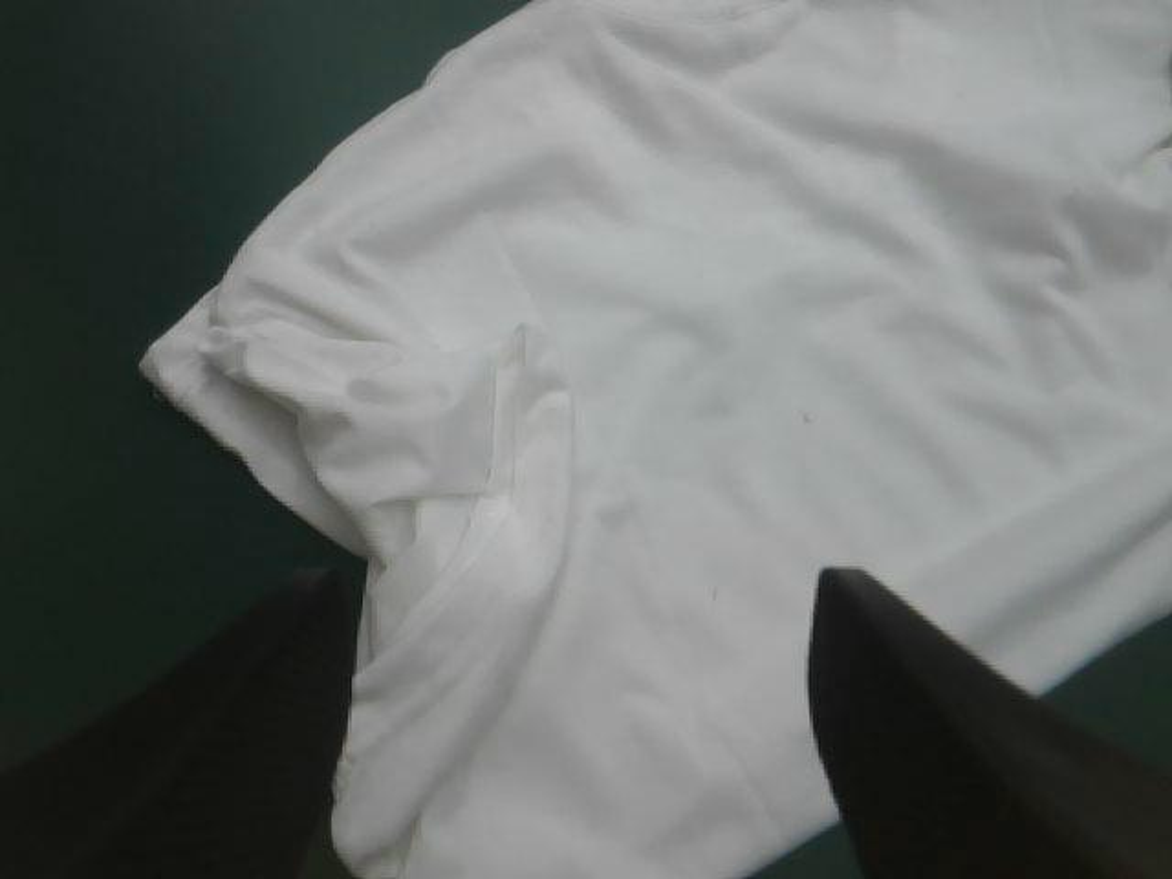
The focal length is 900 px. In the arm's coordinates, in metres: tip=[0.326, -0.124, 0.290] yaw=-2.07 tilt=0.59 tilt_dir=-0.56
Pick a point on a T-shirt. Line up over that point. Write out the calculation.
T-shirt: at (698, 303)
Where the gripper would land: (568, 614)
Offset right in the picture ≈ 0.047 m
Offset up in the picture ≈ 0.103 m
Picture right, in the arm's axes = (cos(yaw), sin(yaw)) = (cos(-2.07), sin(-2.07)) = (-0.479, -0.878)
Picture up, in the arm's axes = (-sin(yaw), cos(yaw)) = (0.878, -0.479)
Move = offset right × picture right + offset up × picture up = 0.047 × (-0.479, -0.878) + 0.103 × (0.878, -0.479) = (0.068, -0.091) m
Target = tip + move = (0.326, -0.124) + (0.068, -0.091) = (0.394, -0.215) m
Distance to move = √(0.068² + (-0.091)²) = 0.114 m
Already lined up (within 0.02 m)? 0.114 ≥ 0.02, so no
